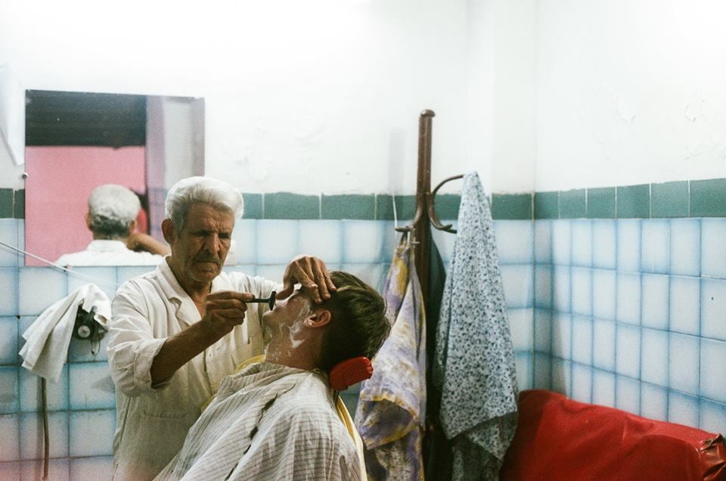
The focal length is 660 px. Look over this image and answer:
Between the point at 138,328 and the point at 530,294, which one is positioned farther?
the point at 530,294

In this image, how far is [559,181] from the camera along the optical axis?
2.58 meters

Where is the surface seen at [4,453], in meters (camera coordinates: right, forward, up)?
(-1.25, 2.31, -0.74)

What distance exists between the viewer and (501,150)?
2.66 metres

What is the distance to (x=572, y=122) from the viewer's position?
250 cm

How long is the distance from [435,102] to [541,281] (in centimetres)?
85

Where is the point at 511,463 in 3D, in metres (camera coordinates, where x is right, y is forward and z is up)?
(0.54, 2.40, -0.81)

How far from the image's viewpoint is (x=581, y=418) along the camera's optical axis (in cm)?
223

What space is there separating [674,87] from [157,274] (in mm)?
1679

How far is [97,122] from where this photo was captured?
235 centimetres

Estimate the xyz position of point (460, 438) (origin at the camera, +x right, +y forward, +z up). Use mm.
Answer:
(361, 2443, -729)

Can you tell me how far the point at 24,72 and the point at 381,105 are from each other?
1.29 metres

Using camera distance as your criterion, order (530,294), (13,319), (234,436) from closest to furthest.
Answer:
1. (234,436)
2. (13,319)
3. (530,294)

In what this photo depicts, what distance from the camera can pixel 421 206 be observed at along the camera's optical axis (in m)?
2.57

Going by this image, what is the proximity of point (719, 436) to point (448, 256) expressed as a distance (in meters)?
1.21

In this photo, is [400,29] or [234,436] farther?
[400,29]

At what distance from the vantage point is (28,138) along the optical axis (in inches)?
89.7

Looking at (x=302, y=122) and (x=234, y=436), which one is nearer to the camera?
(x=234, y=436)

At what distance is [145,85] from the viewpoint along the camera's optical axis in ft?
7.82

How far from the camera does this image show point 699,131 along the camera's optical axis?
194 cm

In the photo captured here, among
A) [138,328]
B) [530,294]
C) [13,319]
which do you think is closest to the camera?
[138,328]

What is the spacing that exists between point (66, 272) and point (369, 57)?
139 cm

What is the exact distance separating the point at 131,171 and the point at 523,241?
1.55m
